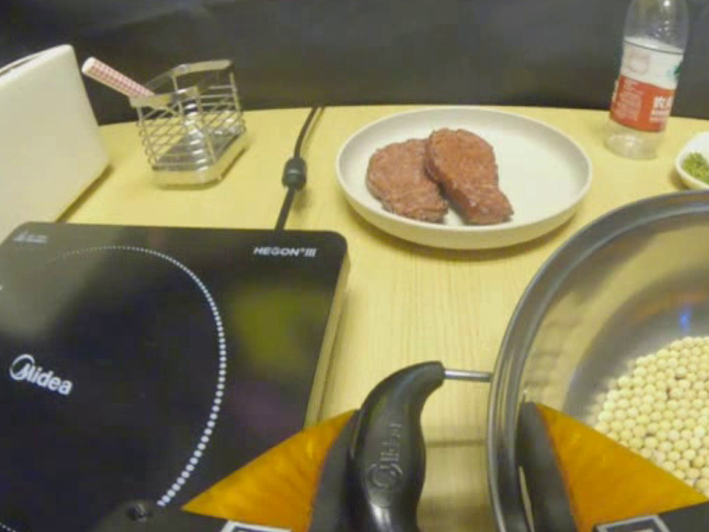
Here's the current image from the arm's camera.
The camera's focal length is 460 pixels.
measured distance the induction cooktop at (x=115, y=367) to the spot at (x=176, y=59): 50.9 cm
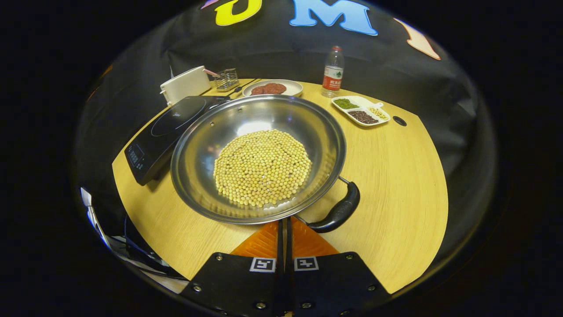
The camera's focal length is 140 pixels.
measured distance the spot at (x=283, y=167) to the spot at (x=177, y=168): 16.8 cm
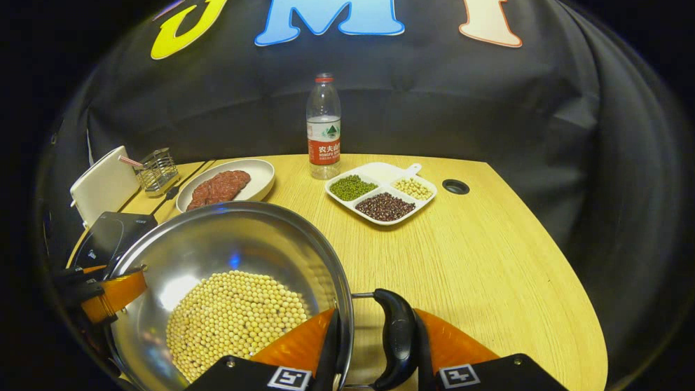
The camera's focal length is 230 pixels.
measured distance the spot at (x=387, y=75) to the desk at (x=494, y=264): 47.3 cm
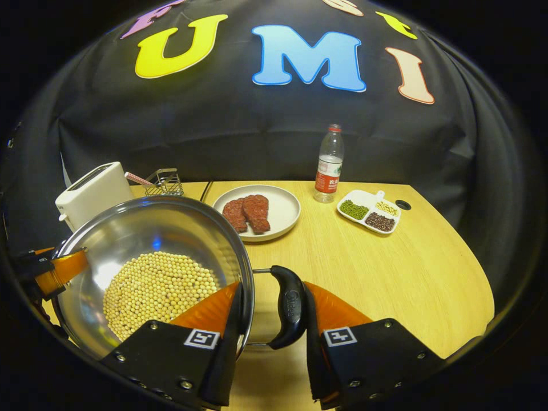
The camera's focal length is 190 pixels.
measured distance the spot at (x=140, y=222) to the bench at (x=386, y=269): 42.5 cm
